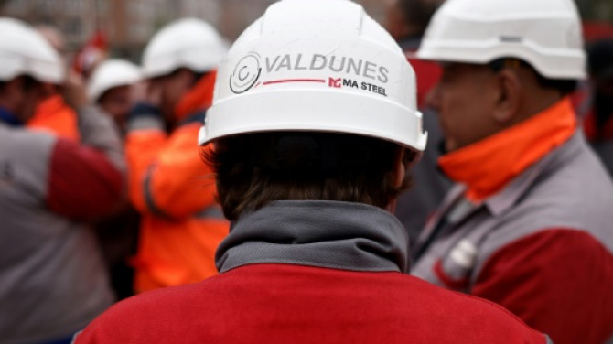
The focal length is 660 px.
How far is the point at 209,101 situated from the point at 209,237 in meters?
0.73

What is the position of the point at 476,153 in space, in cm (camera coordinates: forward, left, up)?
(204, -52, 6)

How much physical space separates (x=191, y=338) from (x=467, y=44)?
142 centimetres

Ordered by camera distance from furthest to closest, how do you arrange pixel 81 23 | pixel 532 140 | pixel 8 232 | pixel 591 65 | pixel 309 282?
pixel 81 23 → pixel 591 65 → pixel 8 232 → pixel 532 140 → pixel 309 282

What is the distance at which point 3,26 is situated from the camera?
3311mm

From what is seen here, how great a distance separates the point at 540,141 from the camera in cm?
203

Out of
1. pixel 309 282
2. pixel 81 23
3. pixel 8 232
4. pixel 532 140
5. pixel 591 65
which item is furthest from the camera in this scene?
pixel 81 23

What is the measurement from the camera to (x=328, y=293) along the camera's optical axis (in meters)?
1.03

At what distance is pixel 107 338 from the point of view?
1054 millimetres

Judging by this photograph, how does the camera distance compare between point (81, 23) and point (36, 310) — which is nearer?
point (36, 310)

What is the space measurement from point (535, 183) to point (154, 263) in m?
1.91

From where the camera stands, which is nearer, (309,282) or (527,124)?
(309,282)

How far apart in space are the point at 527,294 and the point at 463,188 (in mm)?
636

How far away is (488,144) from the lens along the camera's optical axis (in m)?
2.03

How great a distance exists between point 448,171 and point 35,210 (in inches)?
74.4

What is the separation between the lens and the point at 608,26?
25.5ft

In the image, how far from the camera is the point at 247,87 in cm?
125

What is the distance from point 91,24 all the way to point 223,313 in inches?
2801

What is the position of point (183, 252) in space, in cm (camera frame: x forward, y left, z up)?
(311, 58, -38)

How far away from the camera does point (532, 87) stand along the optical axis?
2.08 metres

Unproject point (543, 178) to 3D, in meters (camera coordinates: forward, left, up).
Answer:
(2.00, -0.73, -0.02)

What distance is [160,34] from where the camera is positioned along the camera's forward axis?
391 centimetres

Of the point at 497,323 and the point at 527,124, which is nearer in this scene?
the point at 497,323
